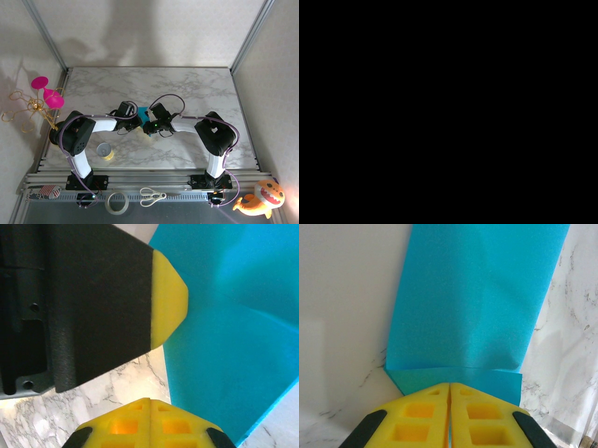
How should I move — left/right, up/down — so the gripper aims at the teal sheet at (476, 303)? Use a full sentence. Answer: Centering the claw on the teal sheet at (476, 303) means moving it 1 cm right and 4 cm up.
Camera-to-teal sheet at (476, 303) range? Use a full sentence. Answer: The teal sheet at (476, 303) sits 9 cm from the camera.
